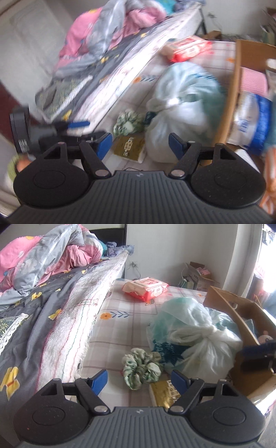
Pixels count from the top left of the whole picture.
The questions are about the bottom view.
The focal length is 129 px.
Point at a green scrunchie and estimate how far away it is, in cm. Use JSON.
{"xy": [142, 367], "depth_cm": 24.2}
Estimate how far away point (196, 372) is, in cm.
22.3
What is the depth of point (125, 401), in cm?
21.9
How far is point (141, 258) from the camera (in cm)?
165.7
